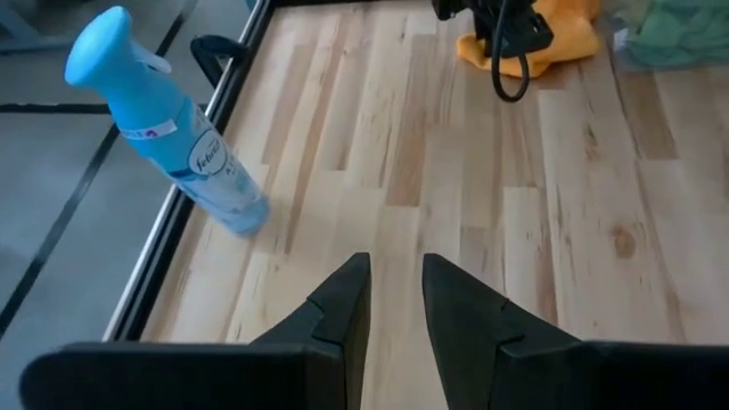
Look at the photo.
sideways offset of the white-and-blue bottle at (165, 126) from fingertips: left by 161 millimeters
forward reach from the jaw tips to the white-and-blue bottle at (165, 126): 180 millimeters
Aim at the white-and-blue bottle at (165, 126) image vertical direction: up
